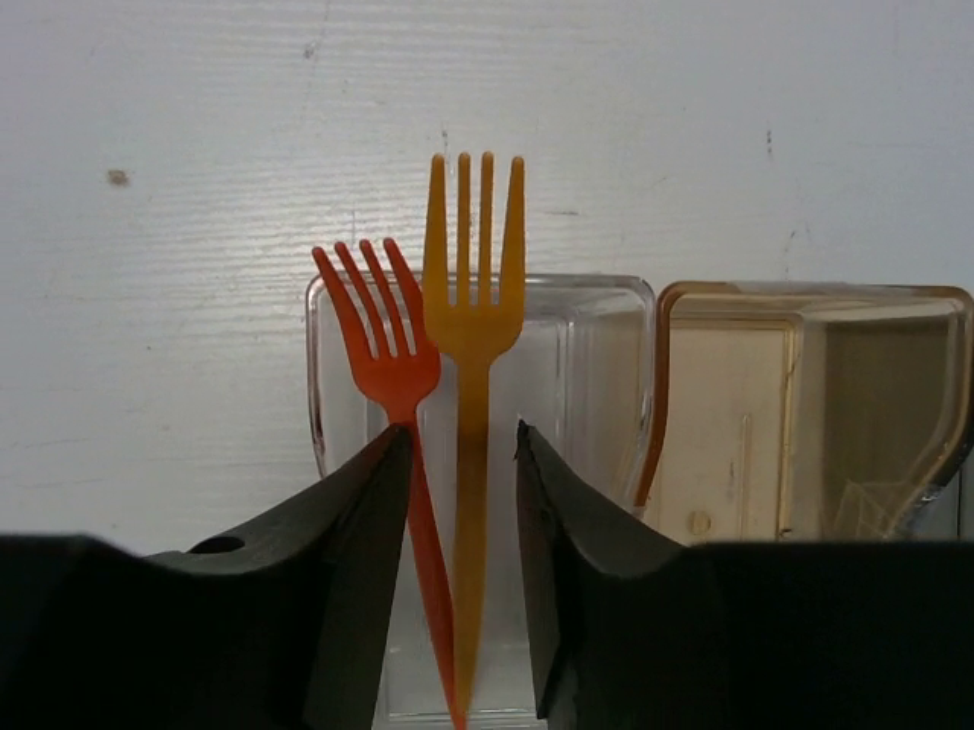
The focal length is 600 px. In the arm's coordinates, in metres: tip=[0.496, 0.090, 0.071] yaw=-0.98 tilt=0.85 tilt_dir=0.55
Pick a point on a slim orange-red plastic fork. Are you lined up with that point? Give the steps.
Slim orange-red plastic fork: at (397, 379)
Going straight down, the gripper lands at: (462, 440)
Gap right in the picture: about -0.017 m
Gap up in the picture: about 0.015 m
Picture right, in the arm's axes = (cos(yaw), sin(yaw)) = (cos(-0.98), sin(-0.98)) = (0.557, -0.830)
Picture up, in the arm's axes = (-sin(yaw), cos(yaw)) = (0.830, 0.557)
Move = gap right * picture right + gap up * picture up = -0.017 * (0.557, -0.830) + 0.015 * (0.830, 0.557) = (0.003, 0.022) m
Target = tip + move = (0.496, 0.090) + (0.003, 0.022) = (0.499, 0.112) m
Length of the move = sqrt(0.003^2 + 0.022^2) = 0.022 m
Lined up (within 0.02 m)? 0.022 >= 0.02, so no
